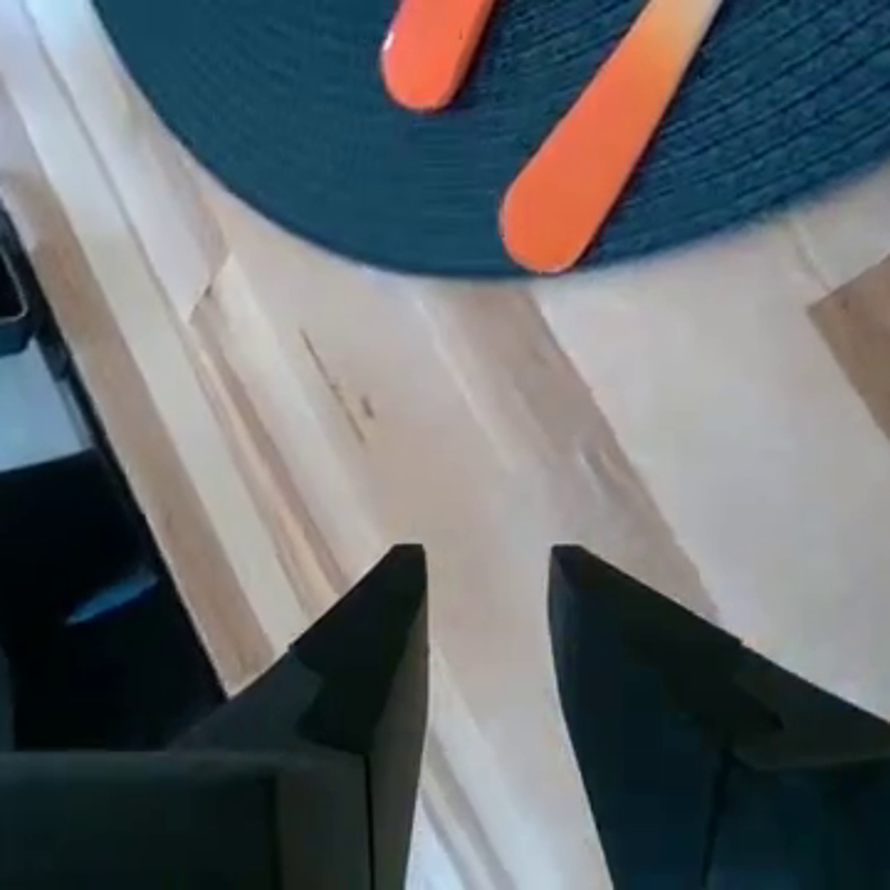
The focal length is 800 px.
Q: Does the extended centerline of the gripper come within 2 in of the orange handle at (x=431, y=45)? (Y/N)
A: N.
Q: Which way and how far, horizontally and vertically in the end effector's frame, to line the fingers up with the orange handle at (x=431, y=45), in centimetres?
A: 0.8 cm left, 7.6 cm up.
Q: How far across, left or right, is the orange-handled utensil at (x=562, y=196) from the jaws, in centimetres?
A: 1.8 cm right.
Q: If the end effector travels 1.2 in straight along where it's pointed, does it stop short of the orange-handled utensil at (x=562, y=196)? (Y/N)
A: Y.
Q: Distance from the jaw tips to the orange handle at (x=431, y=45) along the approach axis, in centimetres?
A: 9.2 cm.
